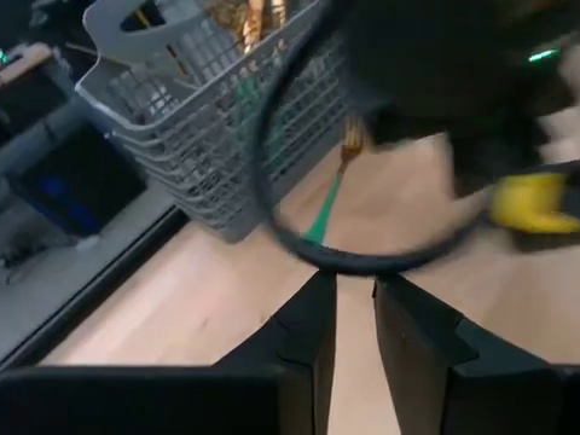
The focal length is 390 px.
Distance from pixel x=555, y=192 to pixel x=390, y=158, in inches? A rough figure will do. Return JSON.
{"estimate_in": 8}

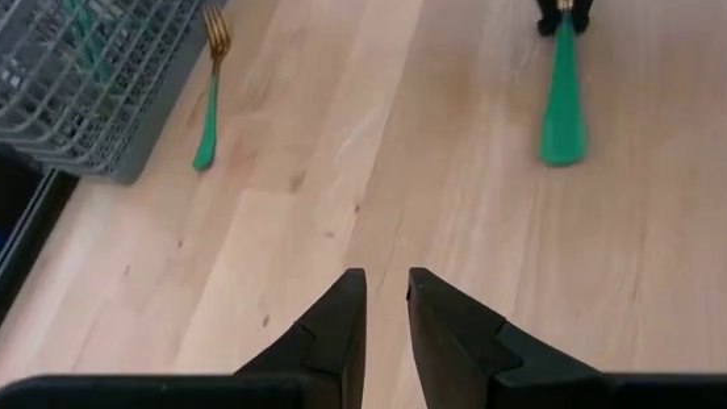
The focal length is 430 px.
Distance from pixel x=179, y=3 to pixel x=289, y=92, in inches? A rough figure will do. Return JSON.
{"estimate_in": 6}

